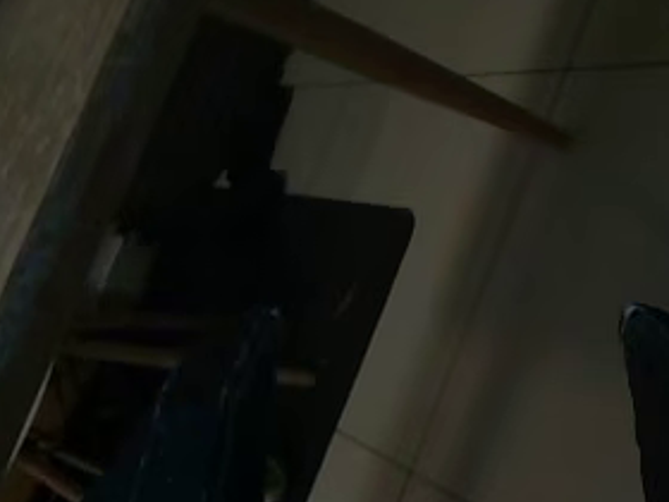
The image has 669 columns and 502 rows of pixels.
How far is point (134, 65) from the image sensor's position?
0.27 meters

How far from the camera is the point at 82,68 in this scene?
0.28m

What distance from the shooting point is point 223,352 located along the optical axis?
0.10 meters

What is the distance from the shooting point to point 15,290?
0.838 ft

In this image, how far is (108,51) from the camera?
267 millimetres
